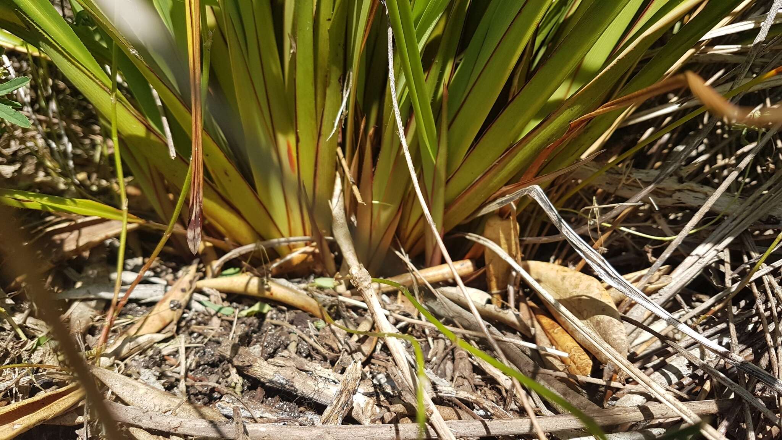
Q1. Say the depth of the curled dry leaf located at (152, 396). Tell me briefly.
A1. Roughly 32.3 cm from the viewpoint.

